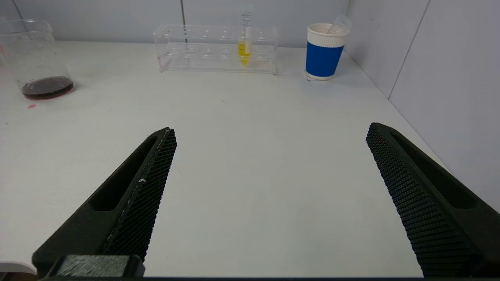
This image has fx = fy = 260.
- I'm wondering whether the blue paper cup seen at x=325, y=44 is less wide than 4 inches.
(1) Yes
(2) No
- 1
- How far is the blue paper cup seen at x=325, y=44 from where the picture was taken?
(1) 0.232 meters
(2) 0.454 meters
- 2
